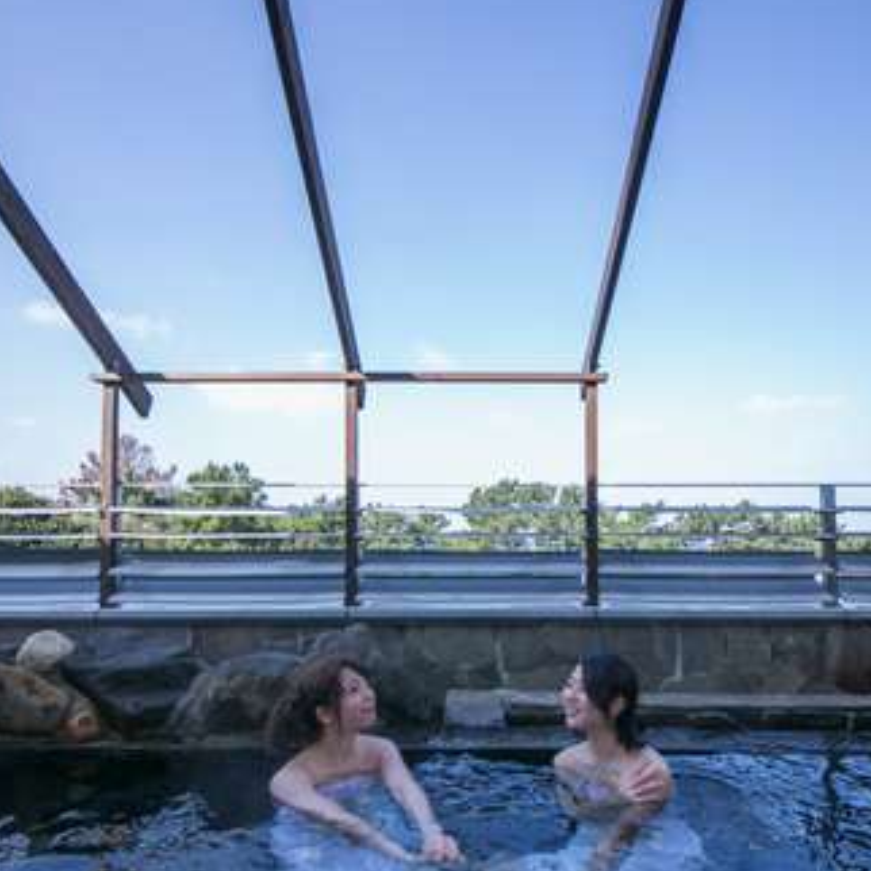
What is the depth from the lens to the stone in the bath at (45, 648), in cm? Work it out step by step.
Opposite edges: (16, 651), (74, 651)
Real span across the view ~ 37.4 cm
Span in the image = 74 - 16 = 58 px
Focal length ~ 850 px
Depth = focal length * real span / span in the image = 850 * 37.4 / 58 = 548.1 cm
